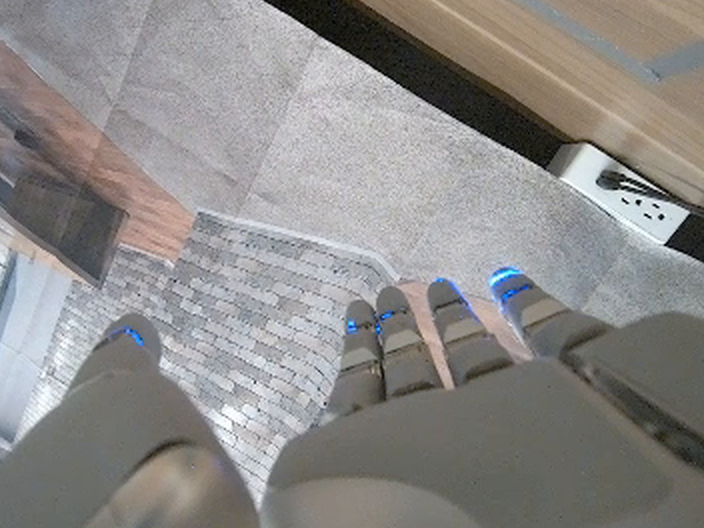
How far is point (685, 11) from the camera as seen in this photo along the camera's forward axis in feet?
0.875

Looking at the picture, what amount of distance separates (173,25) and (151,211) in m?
0.222

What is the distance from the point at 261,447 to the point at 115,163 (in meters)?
0.432

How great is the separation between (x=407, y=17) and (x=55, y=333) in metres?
0.637

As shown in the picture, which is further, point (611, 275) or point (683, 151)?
point (611, 275)

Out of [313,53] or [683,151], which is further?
[313,53]

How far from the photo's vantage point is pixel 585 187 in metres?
0.563

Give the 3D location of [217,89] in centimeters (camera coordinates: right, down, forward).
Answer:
(-17.6, -20.6, 55.8)

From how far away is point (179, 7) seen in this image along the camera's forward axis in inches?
21.40

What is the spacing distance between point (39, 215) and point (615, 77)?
2.297 ft

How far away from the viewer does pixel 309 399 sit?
24.72 inches

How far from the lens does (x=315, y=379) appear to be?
2.042ft

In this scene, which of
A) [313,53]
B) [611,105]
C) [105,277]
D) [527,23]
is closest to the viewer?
[527,23]

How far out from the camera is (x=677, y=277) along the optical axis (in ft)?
1.917

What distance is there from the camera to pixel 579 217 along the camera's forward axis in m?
0.575

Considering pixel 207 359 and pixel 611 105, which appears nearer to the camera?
pixel 611 105

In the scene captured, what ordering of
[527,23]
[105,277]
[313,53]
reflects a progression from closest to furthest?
[527,23] < [313,53] < [105,277]

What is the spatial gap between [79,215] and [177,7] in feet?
0.966

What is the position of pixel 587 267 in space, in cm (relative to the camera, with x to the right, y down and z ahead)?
(28.1, 0.5, 58.4)

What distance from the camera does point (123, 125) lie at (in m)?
0.571

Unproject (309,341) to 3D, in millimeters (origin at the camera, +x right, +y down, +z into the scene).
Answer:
(-63, 99, 612)

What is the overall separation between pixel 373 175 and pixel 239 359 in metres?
0.301

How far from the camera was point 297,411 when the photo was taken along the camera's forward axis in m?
0.632
